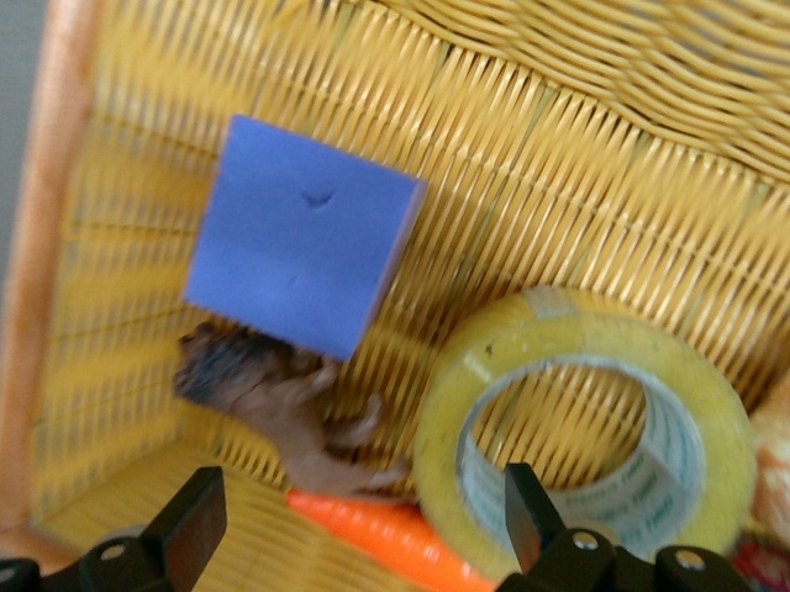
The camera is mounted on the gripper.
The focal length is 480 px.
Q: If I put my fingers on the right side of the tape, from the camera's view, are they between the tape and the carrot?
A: no
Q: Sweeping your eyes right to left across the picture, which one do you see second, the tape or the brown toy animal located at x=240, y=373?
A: the brown toy animal
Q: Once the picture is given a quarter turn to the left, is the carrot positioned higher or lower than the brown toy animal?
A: higher
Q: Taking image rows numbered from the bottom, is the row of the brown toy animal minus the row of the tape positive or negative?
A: positive
